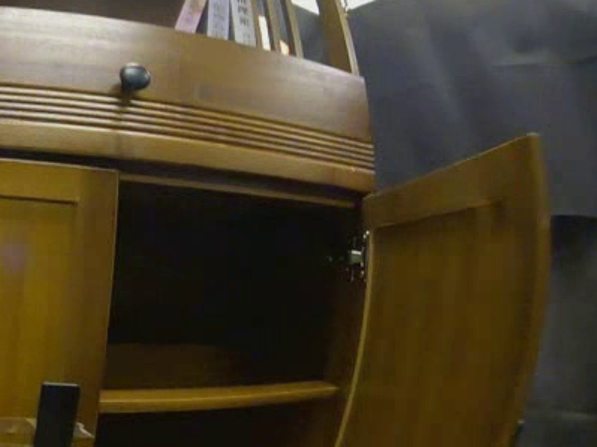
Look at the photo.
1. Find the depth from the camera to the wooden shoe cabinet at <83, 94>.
13.2 inches
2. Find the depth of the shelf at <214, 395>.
15.8 inches
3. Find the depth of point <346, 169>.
19.2 inches
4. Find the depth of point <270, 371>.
21.8 inches
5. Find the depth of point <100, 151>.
13.3 inches
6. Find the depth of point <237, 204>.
18.5 inches
